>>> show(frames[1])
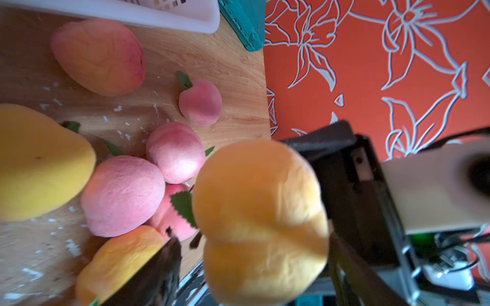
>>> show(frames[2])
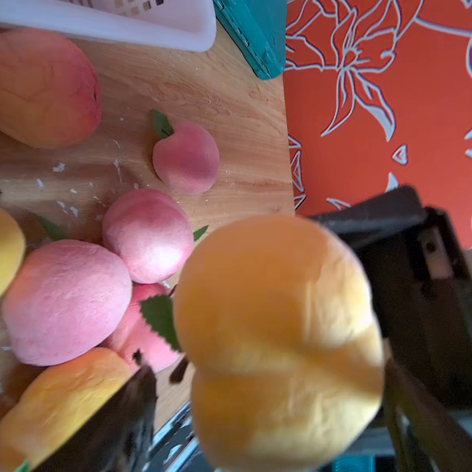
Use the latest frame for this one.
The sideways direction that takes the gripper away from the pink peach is right.
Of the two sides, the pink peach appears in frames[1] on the left.
